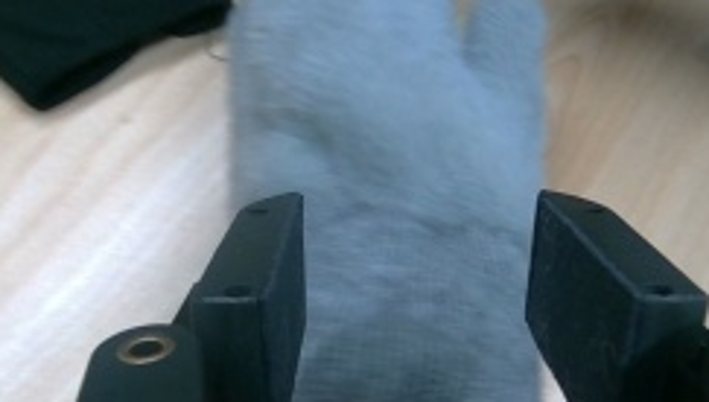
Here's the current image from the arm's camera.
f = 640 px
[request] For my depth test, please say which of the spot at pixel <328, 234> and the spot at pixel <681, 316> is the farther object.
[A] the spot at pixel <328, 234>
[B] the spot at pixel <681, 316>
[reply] [A]
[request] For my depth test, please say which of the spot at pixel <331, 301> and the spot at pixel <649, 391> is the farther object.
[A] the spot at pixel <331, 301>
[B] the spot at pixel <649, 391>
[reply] [A]
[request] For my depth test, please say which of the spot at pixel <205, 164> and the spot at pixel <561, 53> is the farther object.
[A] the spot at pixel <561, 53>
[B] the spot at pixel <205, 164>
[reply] [A]
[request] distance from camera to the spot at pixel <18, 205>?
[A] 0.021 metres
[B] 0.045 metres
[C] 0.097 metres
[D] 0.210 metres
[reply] [D]
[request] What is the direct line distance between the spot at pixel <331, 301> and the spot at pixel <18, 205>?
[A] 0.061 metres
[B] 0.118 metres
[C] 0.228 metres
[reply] [B]
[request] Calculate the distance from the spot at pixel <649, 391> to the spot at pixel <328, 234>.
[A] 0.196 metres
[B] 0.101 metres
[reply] [B]
